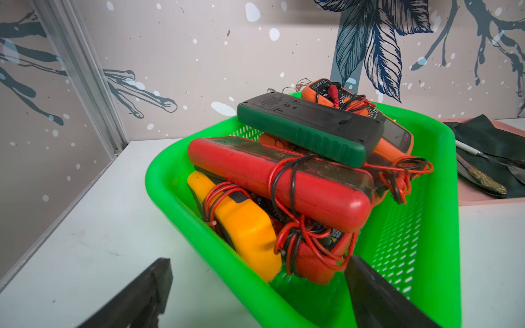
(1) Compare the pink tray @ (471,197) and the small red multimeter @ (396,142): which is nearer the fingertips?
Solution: The small red multimeter
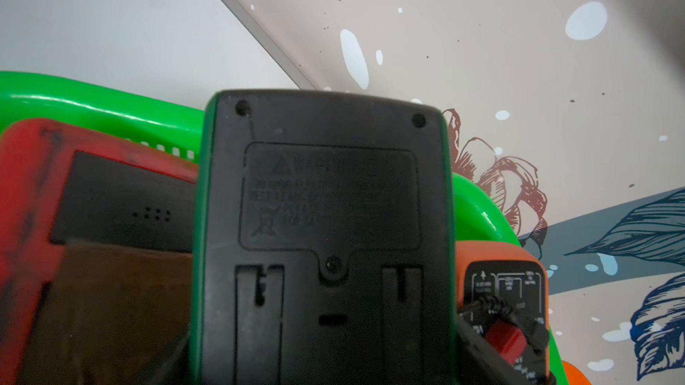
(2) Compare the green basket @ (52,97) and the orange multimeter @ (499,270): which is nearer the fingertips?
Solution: The orange multimeter
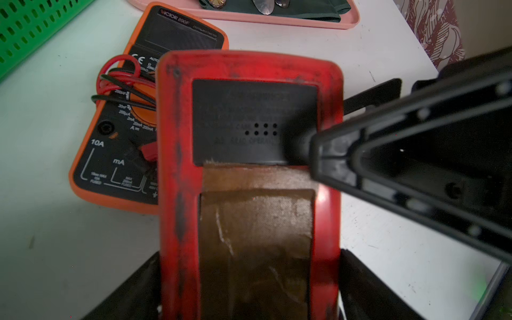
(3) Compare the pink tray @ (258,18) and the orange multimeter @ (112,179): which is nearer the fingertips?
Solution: The orange multimeter
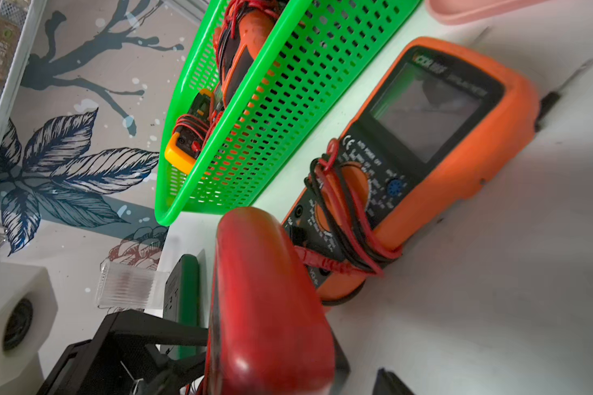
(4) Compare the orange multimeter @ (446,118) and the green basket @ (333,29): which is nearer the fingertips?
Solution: The orange multimeter
